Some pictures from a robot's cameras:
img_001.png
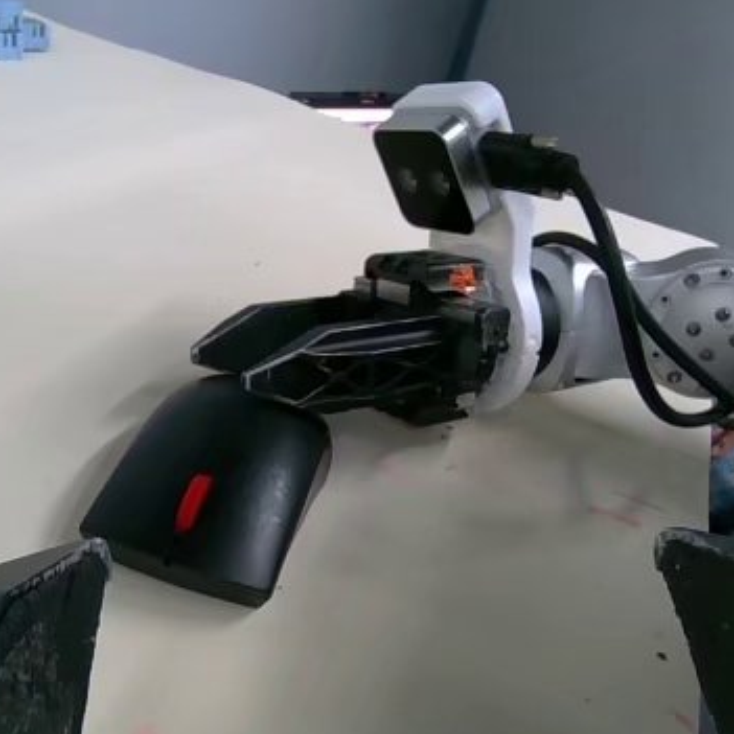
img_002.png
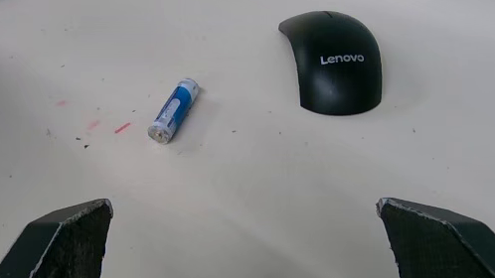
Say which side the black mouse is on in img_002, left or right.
right
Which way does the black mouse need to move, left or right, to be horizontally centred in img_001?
right
